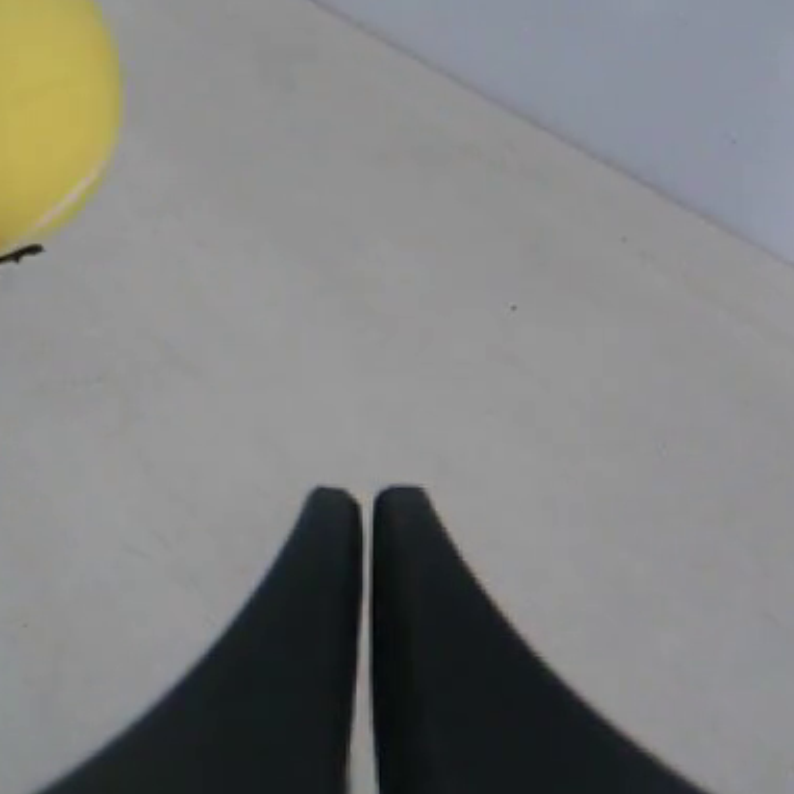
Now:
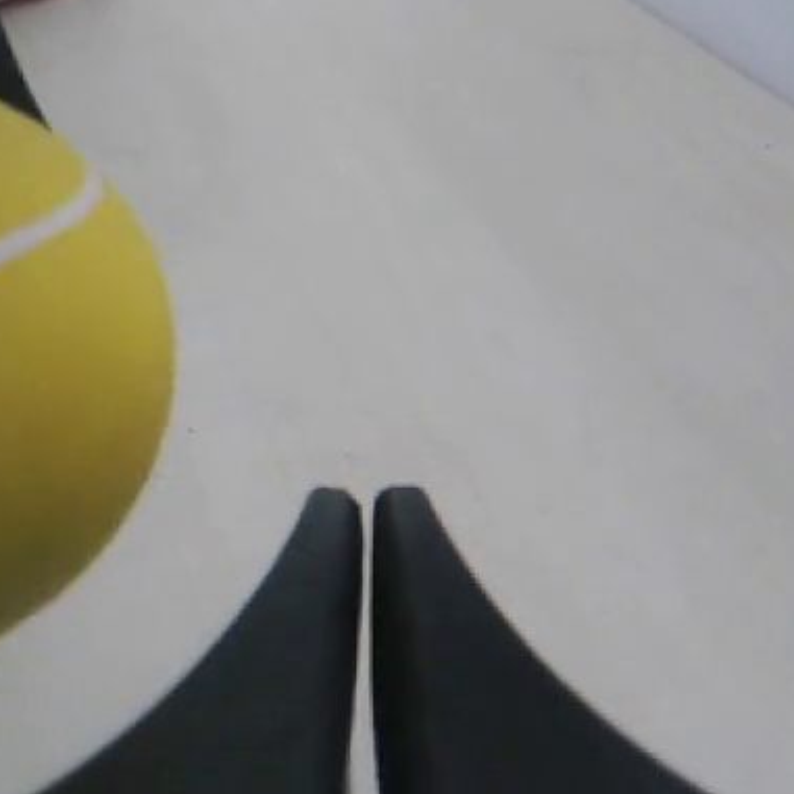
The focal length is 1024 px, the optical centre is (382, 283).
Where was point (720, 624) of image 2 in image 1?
[391, 439]
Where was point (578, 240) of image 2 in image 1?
[286, 199]
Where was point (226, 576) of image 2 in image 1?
[10, 471]
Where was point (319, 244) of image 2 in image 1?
[69, 229]
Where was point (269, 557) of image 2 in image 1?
[45, 454]
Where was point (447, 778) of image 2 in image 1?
on the gripper
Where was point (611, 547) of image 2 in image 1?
[313, 404]
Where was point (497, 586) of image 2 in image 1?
[227, 443]
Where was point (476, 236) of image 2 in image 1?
[202, 206]
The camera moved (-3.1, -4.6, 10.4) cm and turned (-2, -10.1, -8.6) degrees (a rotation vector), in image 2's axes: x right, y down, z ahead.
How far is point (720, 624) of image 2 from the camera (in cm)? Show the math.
Same point in image 1: (391, 439)
Lens distortion: small
Without the rotation = (391, 439) rotated by (2, 10.1, 8.6) degrees = (551, 418)
Shift in y = 418 - 624 = -206 px
Pixels from centre = 418 - 283 = 135 px
Depth = (focal length × move down - pixels from centre × move ahead) / shift = (1024 × (-4.6) - 135 × 10.4) / (-206) = (-4710.4 - 1404) / (-206) = -6114.4 / (-206) = 29.7 cm
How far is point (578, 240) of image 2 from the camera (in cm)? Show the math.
Same point in image 1: (286, 199)
Lens distortion: small
Without the rotation = (286, 199) rotated by (2, 10.1, 8.6) degrees = (483, 163)
Shift in x = 483 - 578 = -95 px
Pixels from centre = 483 - 382 = 101 px
Depth = (focal length × move right - pixels from centre × move ahead) / shift = (1024 × (-3.1) - 101 × 10.4) / (-95) = (-3174.4 - 1050.4) / (-95) = -4224.8 / (-95) = 44.5 cm
